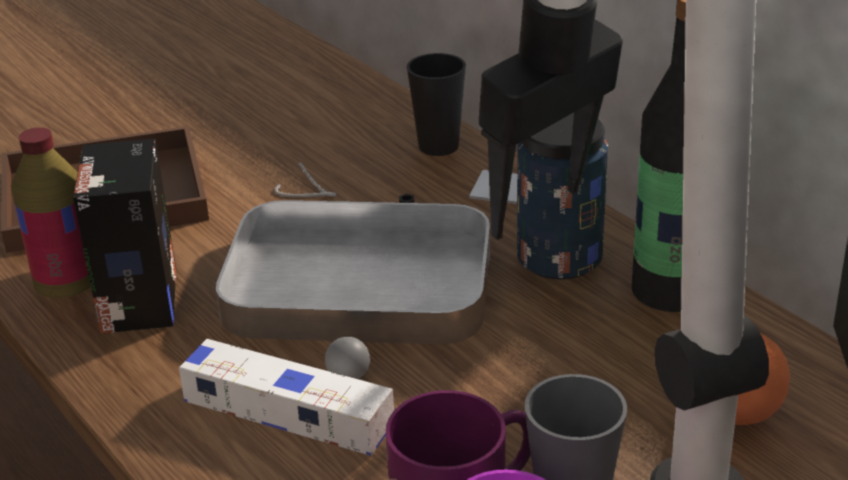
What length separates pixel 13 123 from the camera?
1641 millimetres

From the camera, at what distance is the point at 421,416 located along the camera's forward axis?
1042 millimetres

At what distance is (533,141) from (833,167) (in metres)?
0.316

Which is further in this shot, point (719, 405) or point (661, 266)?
point (661, 266)

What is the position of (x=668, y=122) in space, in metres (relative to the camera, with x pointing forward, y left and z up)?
(1.176, -0.212, 0.102)

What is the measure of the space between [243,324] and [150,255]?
0.106 m

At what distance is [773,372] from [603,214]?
0.899ft

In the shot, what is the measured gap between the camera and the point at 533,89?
106.8 centimetres

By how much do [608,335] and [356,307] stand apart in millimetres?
240

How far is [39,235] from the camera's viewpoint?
128.8 centimetres

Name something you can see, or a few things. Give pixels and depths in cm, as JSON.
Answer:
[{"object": "bottle", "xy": [49, 217], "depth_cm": 127.8}, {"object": "mug", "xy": [450, 437], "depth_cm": 105.9}]

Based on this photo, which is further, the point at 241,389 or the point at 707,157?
the point at 241,389

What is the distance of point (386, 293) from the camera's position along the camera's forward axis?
4.297 feet

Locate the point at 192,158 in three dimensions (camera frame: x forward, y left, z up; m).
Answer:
(1.499, 0.256, 0.090)

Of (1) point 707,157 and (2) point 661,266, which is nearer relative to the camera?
(1) point 707,157

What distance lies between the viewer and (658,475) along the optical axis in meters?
1.038

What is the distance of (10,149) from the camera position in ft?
5.204

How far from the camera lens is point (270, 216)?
4.603 feet
